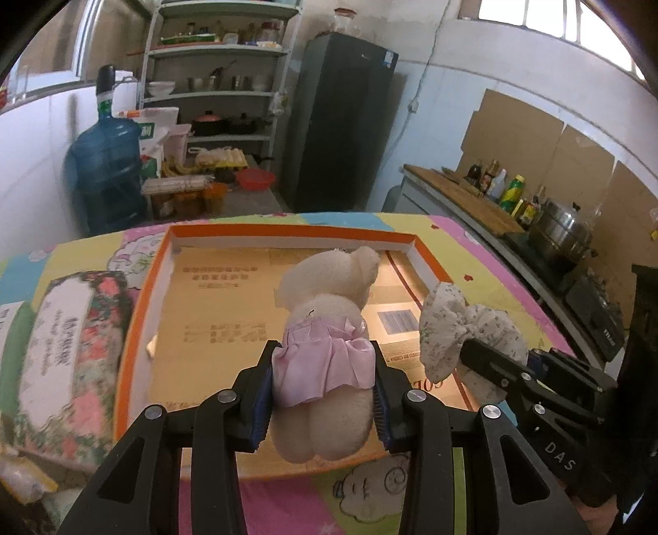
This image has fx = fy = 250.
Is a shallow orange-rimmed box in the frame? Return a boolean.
True
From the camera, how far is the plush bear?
Approximately 10.0 centimetres.
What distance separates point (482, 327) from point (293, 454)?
Approximately 12.9 centimetres.
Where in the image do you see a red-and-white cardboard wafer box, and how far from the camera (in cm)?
I don't see a red-and-white cardboard wafer box.
